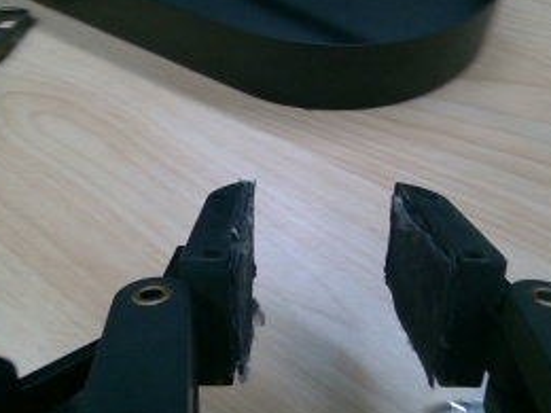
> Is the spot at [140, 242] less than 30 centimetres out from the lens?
yes
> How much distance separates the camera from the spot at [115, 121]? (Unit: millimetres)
185 millimetres
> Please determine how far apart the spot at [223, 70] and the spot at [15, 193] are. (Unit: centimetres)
9.1 centimetres
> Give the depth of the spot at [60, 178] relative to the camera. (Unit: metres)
0.169 metres
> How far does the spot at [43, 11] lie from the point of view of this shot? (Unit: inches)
9.2 inches
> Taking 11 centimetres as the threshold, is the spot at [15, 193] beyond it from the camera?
yes
